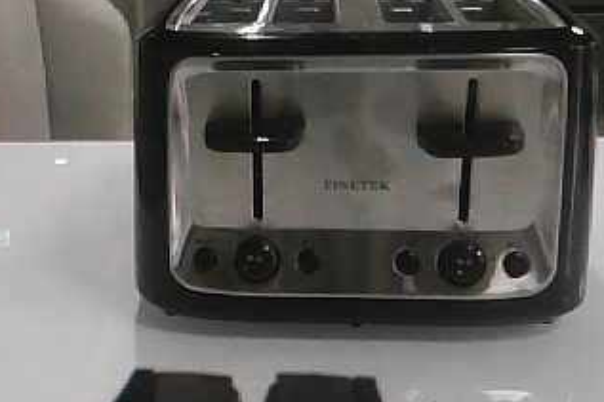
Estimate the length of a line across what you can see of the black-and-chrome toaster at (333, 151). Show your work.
Physical span ~ 24.8 cm
Edges: (136, 151), (591, 151)
Apparent span = 591 - 136 = 455 px
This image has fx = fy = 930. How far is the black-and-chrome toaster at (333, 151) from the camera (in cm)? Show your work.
Distance from the camera = focal length * physical span / apparent span = 930 * 24.8 / 455 = 50.7 cm
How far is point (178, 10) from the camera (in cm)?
57.9
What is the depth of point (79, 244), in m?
0.689
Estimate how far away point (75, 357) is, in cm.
53.2
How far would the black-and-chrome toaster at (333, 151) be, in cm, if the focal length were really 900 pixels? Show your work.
Distance from the camera = focal length * physical span / apparent span = 900 * 24.8 / 455 = 49.1 cm
